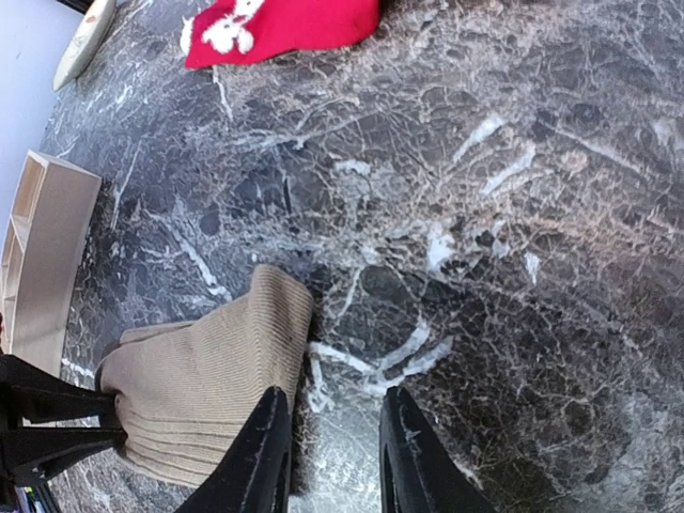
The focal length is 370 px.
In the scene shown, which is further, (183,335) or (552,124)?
(183,335)

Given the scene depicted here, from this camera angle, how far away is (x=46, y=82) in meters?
0.49

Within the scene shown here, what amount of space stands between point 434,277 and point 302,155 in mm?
77

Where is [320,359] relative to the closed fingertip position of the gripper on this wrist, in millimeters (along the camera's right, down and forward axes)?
(-5, 8, 51)

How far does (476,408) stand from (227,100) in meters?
0.19

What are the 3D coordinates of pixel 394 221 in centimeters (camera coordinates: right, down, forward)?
(2.2, -1.2, 12.5)

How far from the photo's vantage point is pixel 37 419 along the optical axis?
0.553 feet

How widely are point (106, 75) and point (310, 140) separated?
1.165 feet

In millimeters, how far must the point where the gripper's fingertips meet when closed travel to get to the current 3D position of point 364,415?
46

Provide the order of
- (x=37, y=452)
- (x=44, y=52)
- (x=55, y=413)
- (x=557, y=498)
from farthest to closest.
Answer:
(x=44, y=52) → (x=55, y=413) → (x=37, y=452) → (x=557, y=498)

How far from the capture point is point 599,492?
7.4cm

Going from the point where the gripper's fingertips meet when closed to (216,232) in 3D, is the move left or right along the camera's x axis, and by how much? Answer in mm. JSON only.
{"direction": "left", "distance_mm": 57}

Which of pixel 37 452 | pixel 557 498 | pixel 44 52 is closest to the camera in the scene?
pixel 557 498

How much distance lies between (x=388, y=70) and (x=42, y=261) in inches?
11.71

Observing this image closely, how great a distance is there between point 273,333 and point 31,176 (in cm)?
39.5

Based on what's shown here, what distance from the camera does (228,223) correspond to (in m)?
0.17

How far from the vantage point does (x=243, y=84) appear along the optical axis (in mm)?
184

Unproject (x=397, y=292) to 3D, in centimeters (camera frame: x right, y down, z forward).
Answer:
(2.2, 1.2, 12.0)

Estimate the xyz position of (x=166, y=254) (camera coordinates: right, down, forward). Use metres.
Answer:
(-0.094, -0.002, 0.193)

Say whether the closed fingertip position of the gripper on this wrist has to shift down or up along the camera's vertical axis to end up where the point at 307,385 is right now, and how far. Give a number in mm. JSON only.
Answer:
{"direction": "down", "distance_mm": 18}

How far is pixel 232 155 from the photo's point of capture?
176 mm

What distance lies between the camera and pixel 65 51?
0.46 meters

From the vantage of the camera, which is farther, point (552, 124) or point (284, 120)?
point (284, 120)

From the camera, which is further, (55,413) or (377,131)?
(55,413)

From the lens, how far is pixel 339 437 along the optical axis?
122 mm

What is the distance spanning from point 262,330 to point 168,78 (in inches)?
8.58

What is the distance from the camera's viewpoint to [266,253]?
15.3cm
